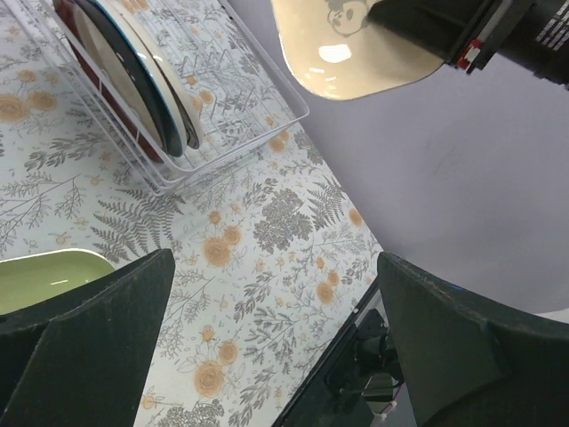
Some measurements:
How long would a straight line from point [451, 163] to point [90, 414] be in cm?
71.3
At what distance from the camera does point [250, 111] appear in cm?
68.9
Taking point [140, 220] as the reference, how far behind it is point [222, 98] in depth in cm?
19.0
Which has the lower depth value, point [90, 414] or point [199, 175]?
point [90, 414]
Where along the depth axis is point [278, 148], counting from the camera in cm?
69.9
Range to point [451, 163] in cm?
66.8
